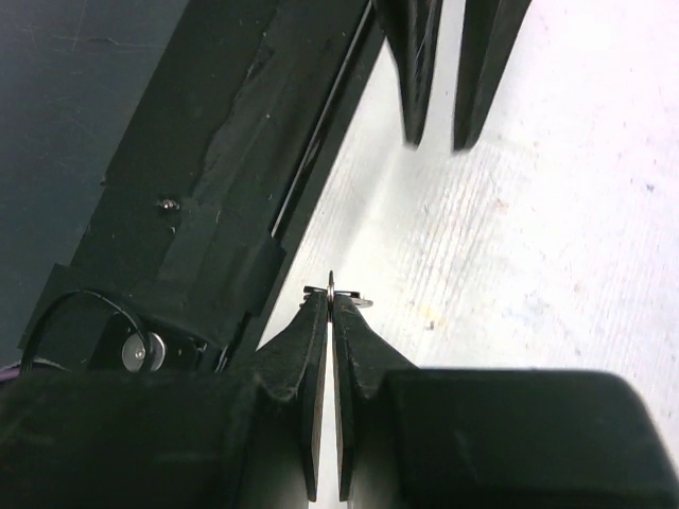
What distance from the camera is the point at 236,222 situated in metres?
0.31

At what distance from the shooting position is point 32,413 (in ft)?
0.10

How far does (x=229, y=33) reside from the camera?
0.33 metres

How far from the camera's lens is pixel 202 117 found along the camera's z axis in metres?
0.32

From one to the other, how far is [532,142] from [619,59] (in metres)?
0.10

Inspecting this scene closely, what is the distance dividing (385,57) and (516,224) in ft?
0.53

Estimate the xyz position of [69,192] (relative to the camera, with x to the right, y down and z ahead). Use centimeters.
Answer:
(-20.3, -4.6, 31.3)

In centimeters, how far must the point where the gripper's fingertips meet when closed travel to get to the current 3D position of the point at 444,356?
16.6

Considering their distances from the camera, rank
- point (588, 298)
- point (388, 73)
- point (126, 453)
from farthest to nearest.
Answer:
point (388, 73) → point (588, 298) → point (126, 453)

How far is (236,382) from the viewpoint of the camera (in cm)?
3.7

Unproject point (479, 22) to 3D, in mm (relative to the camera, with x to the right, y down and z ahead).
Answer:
(42, -68, 123)

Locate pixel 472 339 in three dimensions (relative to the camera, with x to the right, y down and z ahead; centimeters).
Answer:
(9.4, 6.0, 28.8)

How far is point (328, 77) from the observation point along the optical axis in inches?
12.71

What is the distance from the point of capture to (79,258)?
30.4 cm

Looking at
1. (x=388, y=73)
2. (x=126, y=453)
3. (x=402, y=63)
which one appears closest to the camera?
(x=126, y=453)

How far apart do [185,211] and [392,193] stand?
153 mm

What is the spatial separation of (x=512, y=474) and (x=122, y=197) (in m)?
0.34

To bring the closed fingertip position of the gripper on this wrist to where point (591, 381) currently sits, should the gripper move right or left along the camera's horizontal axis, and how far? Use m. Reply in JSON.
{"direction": "right", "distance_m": 0.023}

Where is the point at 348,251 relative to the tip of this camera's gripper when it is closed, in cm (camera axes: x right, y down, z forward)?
(1.1, -2.0, 15.1)

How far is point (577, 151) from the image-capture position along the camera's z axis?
306mm

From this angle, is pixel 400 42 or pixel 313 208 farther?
pixel 313 208

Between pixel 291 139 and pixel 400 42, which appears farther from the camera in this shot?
pixel 291 139

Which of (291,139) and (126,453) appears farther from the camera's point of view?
(291,139)

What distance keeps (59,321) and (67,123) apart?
153 millimetres

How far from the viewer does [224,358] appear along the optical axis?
0.968ft

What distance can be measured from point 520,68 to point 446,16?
7.1 cm

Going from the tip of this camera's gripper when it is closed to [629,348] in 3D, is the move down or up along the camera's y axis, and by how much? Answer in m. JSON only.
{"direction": "down", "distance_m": 0.047}
